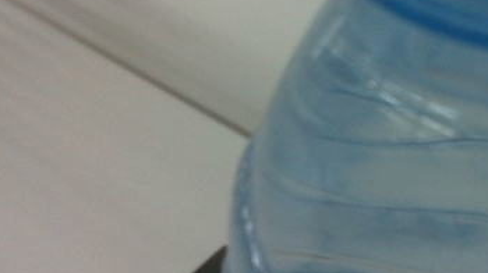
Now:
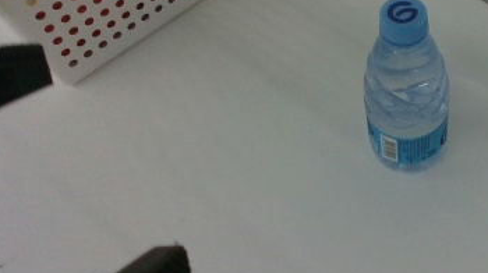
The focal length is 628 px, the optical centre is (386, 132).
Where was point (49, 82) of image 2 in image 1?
moved
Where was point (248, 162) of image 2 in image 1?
out of view
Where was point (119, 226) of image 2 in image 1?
out of view
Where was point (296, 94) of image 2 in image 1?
out of view
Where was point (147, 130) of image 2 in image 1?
out of view
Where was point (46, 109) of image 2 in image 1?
out of view
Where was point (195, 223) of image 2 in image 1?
out of view
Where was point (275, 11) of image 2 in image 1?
out of view
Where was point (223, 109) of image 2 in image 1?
out of view
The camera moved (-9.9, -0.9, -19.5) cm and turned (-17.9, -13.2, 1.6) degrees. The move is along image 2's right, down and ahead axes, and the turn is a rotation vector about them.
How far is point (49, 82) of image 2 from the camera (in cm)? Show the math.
Match in image 1: it moved, so can't triangulate
Depth by eye ≈ 26.3 cm
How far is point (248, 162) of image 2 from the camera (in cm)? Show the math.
Match in image 1: out of view, so can't triangulate
Depth by eye ≈ 52.5 cm
